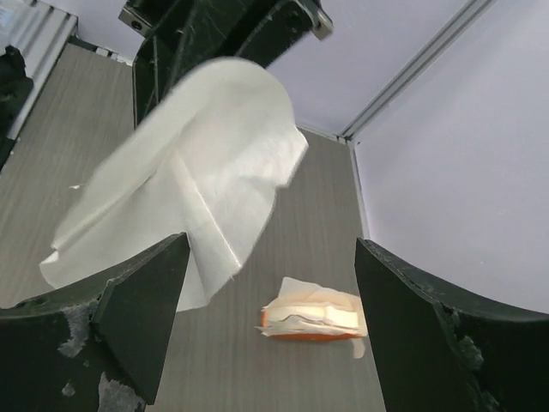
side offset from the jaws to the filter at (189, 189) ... Left 3 centimetres.
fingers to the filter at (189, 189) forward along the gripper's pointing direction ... 1 centimetre.
